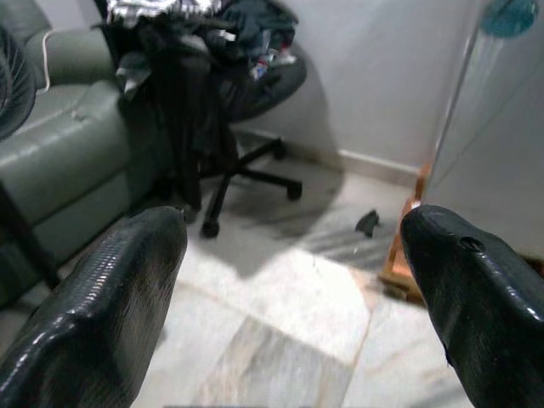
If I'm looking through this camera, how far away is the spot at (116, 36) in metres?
Approx. 0.951 m.
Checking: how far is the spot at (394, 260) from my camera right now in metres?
Approx. 1.012 m.
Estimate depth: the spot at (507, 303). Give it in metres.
Approx. 0.060 m.
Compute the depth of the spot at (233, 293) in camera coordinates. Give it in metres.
Approx. 1.021 m.
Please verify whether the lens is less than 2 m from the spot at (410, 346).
Yep.
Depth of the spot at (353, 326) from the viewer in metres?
Approx. 0.921 m.
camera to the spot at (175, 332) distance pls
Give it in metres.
Approx. 0.933 m.
